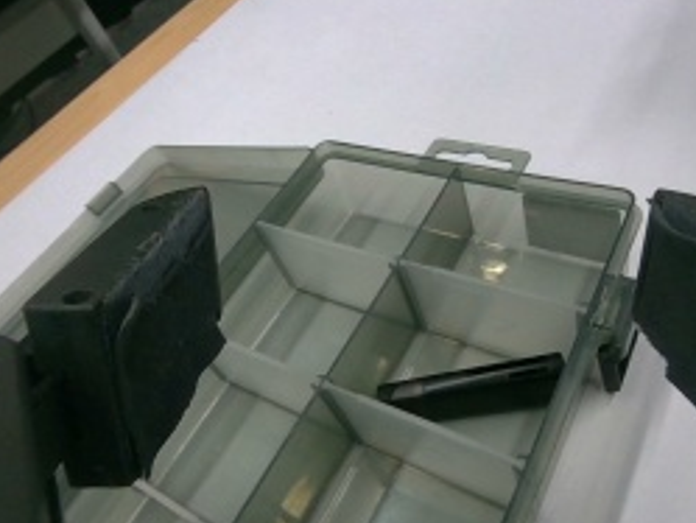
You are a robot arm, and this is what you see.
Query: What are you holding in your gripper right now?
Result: Nothing, the gripper looks empty.
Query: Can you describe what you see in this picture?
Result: An open, translucent plastic organizer sits on a white surface, with a slim black object in one of its compartments and dark gripper fingers on either side of the view.
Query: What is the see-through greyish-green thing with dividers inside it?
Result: It is a plastic compartment box with its lid open.
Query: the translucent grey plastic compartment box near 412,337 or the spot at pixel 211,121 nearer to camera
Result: the translucent grey plastic compartment box near 412,337
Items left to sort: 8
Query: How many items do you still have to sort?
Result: 8 items.
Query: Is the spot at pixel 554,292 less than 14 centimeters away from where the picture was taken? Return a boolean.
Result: false
